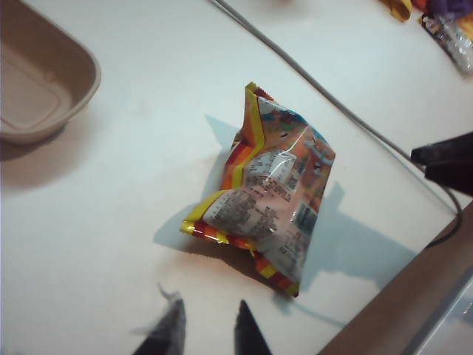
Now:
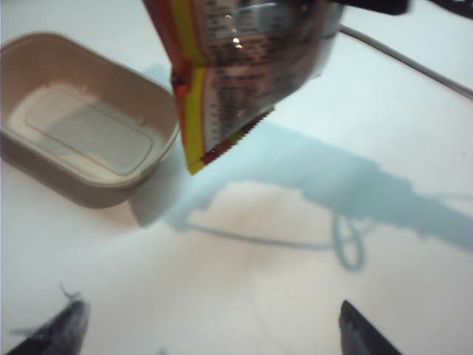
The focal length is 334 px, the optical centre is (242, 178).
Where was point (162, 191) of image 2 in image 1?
[65, 153]
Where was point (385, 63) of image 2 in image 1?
[294, 77]
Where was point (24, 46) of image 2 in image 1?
out of view
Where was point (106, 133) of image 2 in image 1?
[7, 82]
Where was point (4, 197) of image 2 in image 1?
out of view
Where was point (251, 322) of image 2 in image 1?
[144, 290]
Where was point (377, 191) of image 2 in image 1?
hidden
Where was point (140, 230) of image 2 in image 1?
[34, 190]
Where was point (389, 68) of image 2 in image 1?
[297, 81]
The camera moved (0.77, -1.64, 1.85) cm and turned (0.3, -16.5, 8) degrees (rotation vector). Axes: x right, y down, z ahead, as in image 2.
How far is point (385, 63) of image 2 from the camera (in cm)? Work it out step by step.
Same point in image 1: (294, 77)
Lens distortion: small
Corrected for the turn = (294, 77) rotated by (-0.3, 16.5, -8) degrees = (383, 56)
Shift in y = 56 - 63 = -7 px, too small to triangulate
Depth by eye ≈ 43.5 cm
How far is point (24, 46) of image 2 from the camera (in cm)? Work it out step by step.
Same point in image 1: out of view, so can't triangulate
Depth by eye ≈ 31.9 cm
